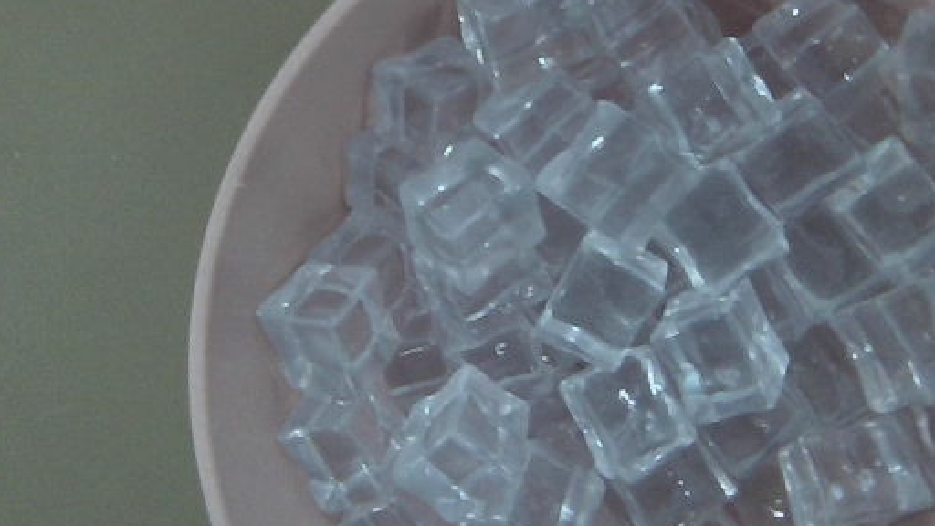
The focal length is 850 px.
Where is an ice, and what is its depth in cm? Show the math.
Location: (720, 351)
Edges: (689, 293), (751, 410)
Size in pixels = √((751 − 689)² + (410 − 293)²) = 132 px
Actual size ≈ 2.9 cm
Depth = focal length × actual size ÷ size in pixels = 850 × 2.9 ÷ 132 = 18.7 cm
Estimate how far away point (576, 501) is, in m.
0.190
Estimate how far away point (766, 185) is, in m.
0.193
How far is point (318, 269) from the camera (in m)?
0.190
